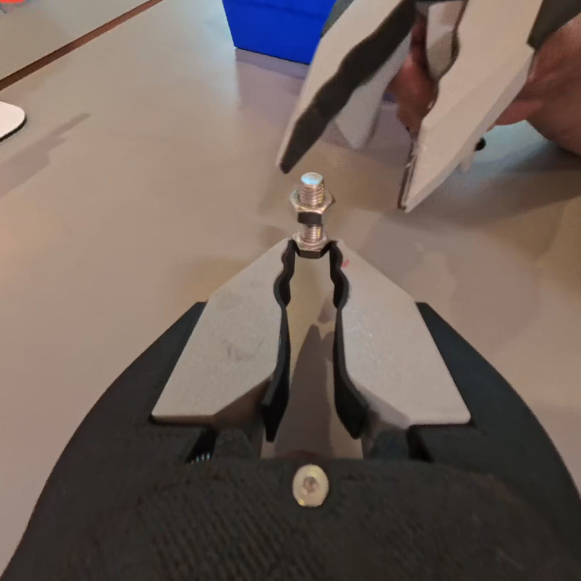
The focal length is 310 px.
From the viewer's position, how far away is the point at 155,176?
26.2cm

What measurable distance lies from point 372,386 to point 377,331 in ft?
0.060

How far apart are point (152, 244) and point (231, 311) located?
159mm

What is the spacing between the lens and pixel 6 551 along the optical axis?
146mm

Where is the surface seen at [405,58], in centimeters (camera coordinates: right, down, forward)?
(6.4, -12.8, 15.8)

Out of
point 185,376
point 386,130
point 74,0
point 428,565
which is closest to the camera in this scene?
point 428,565

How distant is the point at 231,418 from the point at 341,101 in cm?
13.6

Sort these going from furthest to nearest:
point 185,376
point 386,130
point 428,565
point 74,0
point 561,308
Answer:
point 74,0
point 386,130
point 561,308
point 185,376
point 428,565

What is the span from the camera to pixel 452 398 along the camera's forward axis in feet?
0.219

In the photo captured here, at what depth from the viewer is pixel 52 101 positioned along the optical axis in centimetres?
32.7

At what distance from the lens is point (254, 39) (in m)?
0.353

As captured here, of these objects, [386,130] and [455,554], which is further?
[386,130]

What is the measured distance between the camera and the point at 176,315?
0.644ft

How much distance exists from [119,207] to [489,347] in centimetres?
27.7

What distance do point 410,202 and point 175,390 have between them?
0.091m

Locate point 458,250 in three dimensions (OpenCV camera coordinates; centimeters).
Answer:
(11.9, -2.9, 20.7)

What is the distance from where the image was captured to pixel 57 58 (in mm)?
378

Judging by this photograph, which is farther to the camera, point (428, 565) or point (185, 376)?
point (185, 376)

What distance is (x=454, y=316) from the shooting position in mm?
184

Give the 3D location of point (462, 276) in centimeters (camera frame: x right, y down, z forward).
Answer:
(11.5, -1.0, 19.7)

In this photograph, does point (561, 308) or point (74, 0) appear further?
point (74, 0)

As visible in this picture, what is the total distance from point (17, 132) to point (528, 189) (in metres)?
0.462

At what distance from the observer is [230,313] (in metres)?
0.093
